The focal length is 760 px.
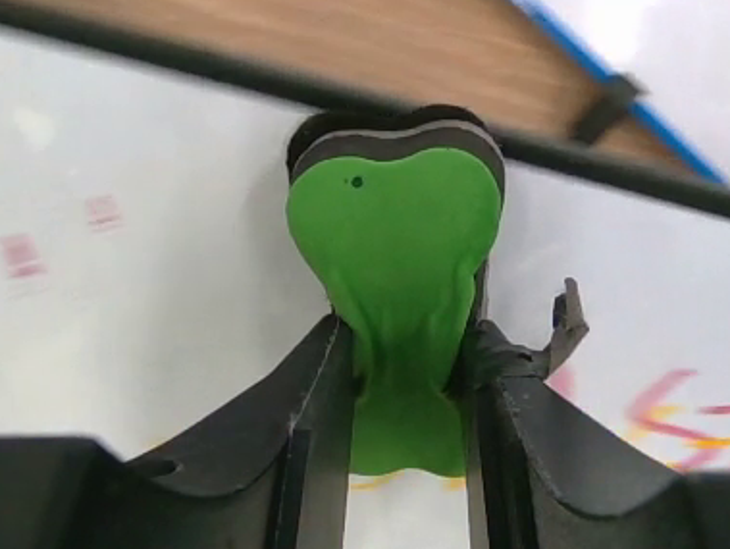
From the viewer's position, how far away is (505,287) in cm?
15.2

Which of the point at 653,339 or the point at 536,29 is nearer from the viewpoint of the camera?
the point at 653,339

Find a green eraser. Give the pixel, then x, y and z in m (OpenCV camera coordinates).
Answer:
(391,245), at (0.005, -0.005, 0.123)

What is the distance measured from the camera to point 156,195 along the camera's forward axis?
0.151 meters

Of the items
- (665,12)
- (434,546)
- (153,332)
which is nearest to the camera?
(153,332)

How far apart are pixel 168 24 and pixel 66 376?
17.6cm

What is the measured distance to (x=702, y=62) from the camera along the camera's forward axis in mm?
277

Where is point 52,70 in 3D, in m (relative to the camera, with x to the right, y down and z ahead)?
(-0.057, -0.038, 0.141)

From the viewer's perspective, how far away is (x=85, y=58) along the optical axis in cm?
13.9

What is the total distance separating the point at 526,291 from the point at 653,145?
0.182 m

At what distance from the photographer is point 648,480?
73 millimetres

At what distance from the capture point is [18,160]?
0.151 meters

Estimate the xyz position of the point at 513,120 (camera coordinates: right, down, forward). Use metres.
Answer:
(0.062, -0.065, 0.311)

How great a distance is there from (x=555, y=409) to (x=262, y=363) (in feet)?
0.282

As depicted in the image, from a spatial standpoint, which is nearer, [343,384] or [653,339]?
[343,384]

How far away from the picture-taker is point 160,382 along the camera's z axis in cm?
17.5

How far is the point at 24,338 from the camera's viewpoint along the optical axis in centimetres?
17.4

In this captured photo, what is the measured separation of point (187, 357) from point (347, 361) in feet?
0.182
